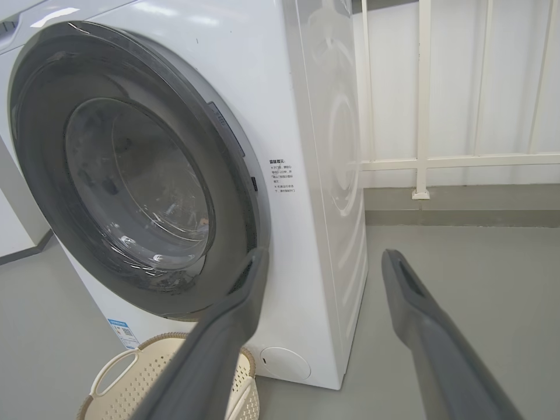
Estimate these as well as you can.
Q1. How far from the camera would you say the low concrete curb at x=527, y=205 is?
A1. approximately 899 millimeters

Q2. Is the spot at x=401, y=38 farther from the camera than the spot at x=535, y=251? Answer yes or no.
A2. yes

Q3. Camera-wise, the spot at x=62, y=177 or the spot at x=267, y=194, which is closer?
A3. the spot at x=267, y=194

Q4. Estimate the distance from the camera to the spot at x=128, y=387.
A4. approximately 582 millimeters

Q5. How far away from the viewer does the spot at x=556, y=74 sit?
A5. approximately 787 millimeters

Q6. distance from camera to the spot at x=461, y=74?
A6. approximately 896 millimeters

